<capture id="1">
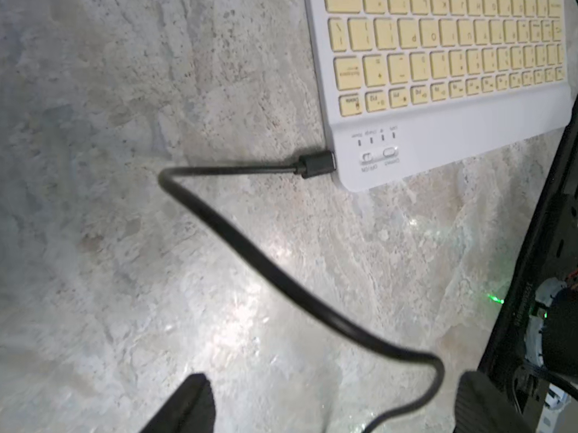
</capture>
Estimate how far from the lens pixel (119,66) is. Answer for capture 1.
0.131 m

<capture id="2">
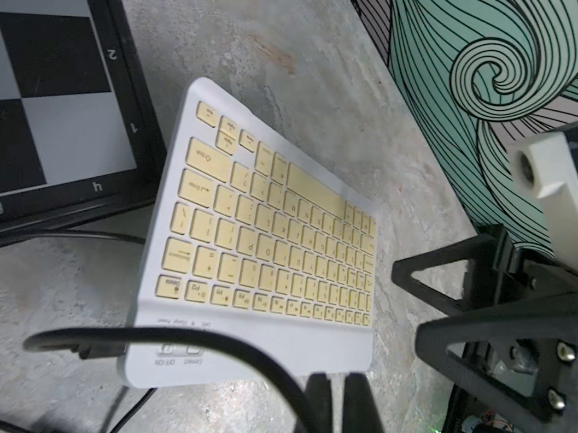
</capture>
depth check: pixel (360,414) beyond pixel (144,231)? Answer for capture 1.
Yes

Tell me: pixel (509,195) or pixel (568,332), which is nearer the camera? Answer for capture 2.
Pixel (568,332)

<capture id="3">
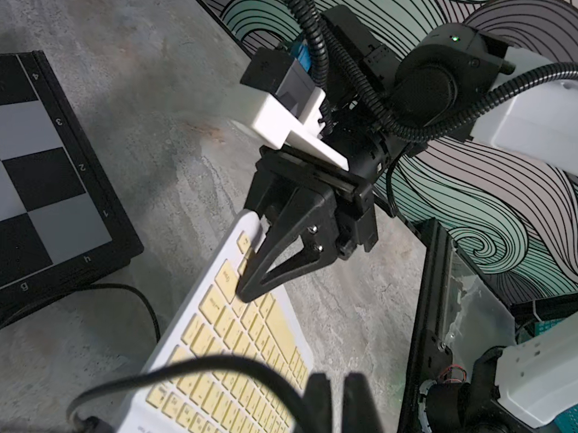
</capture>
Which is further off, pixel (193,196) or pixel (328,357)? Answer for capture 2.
Pixel (328,357)

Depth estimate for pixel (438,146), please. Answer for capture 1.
0.214 m

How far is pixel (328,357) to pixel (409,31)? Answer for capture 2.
0.401 m

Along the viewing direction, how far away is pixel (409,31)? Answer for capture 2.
0.465 m

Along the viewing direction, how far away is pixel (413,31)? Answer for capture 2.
0.461 m

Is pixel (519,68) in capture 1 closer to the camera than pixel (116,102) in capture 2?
No

